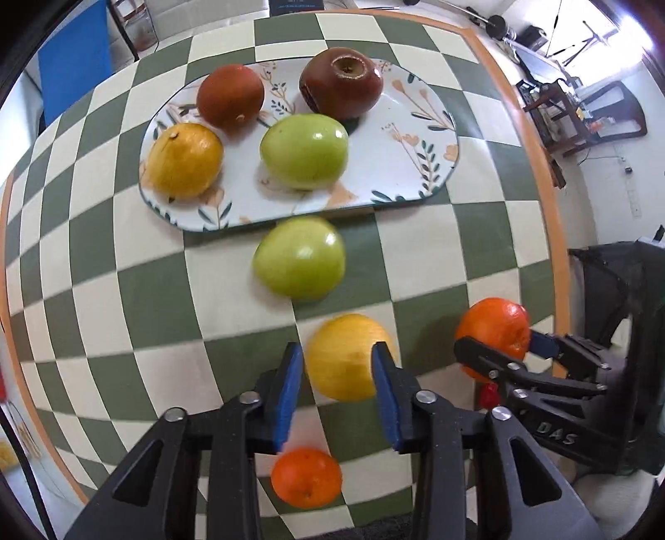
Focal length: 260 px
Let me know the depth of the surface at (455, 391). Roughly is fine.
About 0.23 m

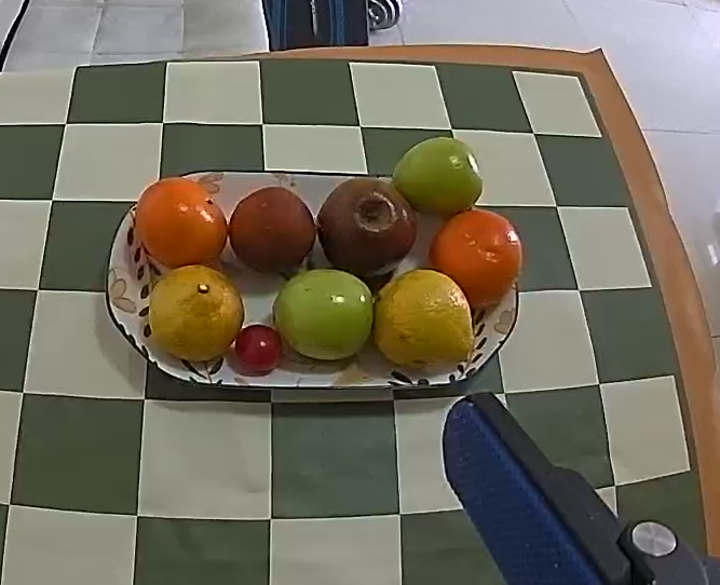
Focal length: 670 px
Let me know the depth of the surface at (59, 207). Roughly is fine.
About 0.44 m

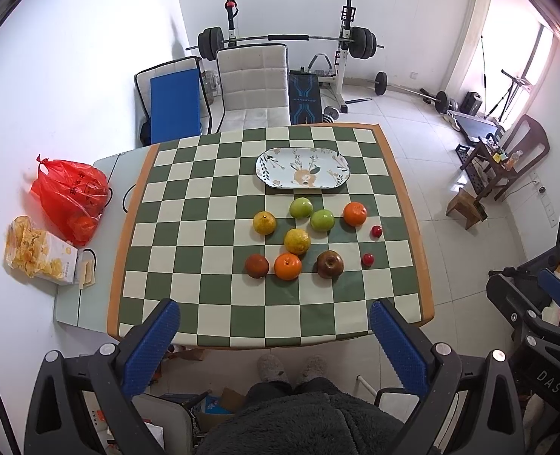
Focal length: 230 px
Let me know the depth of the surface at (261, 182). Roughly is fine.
About 0.66 m

